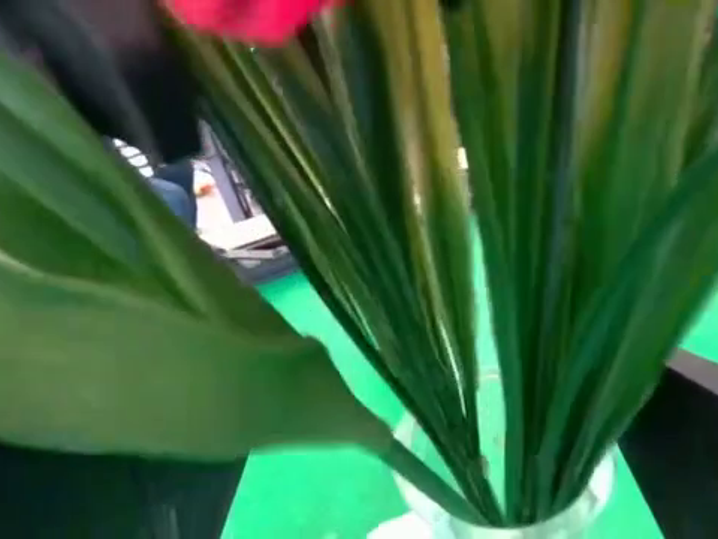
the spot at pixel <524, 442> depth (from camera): 7 centimetres
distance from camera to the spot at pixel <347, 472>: 28 centimetres
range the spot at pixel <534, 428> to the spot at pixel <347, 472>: 23 centimetres
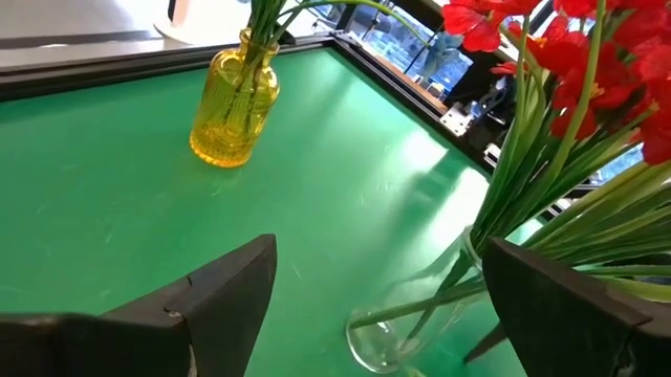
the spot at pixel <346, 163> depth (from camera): 48 centimetres
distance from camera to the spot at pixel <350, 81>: 69 centimetres
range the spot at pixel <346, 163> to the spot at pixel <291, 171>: 10 centimetres
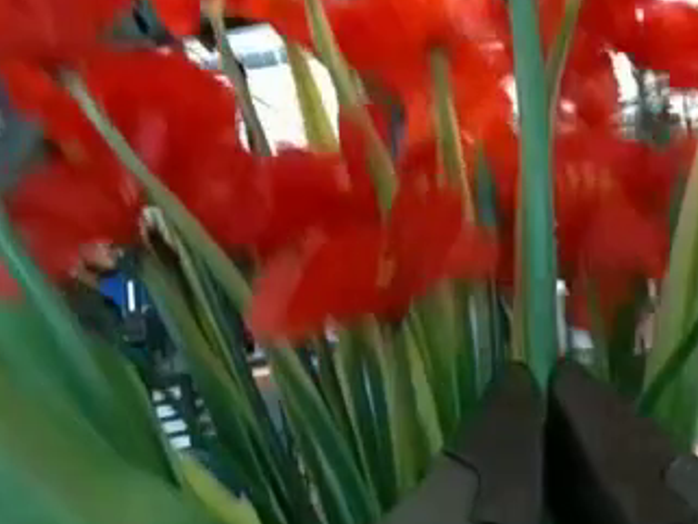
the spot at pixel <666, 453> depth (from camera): 7 centimetres
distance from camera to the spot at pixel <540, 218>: 11 centimetres
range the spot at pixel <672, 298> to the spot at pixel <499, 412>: 4 centimetres
